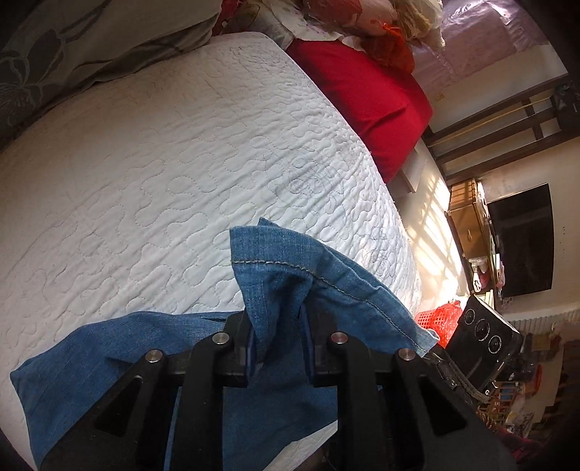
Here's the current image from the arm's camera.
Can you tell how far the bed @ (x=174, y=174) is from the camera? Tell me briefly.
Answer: Measured from the camera, the bed @ (x=174, y=174) is 20.5 centimetres away.
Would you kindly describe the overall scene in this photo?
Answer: A black gripper reaches over a bed, where a piece of blue denim clothing lies partly lifted and folded. Cushions and bundled items sit along the far edge of the bed. To the right, the room opens up to a sunlit floor, a wooden cabinet and a dark flat screen.
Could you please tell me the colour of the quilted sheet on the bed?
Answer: The quilted sheet is white.
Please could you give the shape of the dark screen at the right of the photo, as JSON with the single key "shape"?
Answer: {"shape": "rectangular"}
